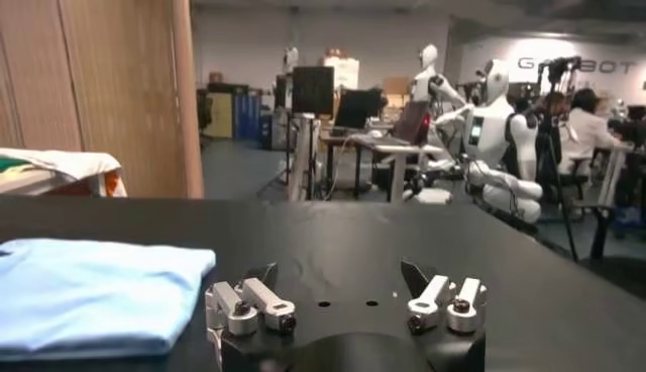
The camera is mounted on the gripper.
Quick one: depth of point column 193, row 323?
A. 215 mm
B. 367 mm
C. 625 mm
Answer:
B
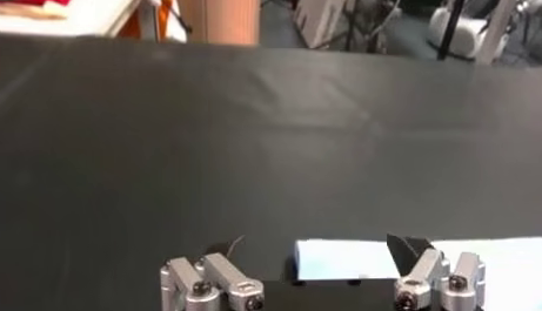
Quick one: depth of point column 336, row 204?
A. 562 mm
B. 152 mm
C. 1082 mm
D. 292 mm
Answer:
D
